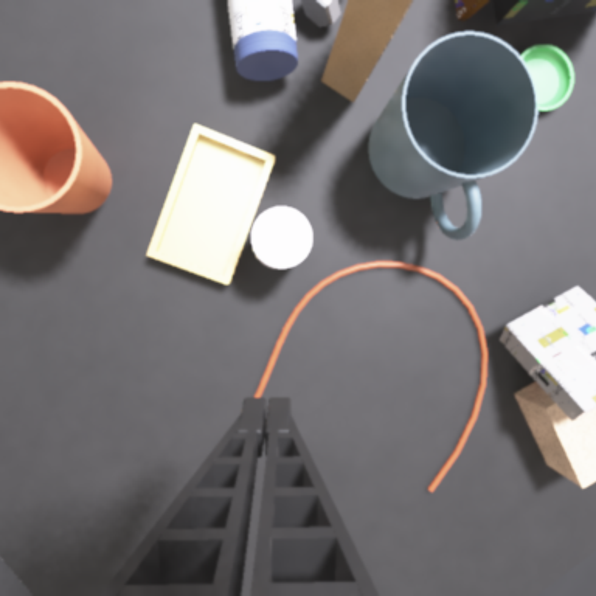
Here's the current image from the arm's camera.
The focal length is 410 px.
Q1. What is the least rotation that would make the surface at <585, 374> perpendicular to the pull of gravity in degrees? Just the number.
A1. 39

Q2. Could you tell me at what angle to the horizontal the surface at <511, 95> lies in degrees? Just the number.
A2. 88

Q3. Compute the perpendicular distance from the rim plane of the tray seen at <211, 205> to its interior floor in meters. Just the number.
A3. 0.01

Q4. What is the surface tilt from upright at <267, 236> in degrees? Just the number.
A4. 90

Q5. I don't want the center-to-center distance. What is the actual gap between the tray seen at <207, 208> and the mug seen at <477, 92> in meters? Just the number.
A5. 0.09

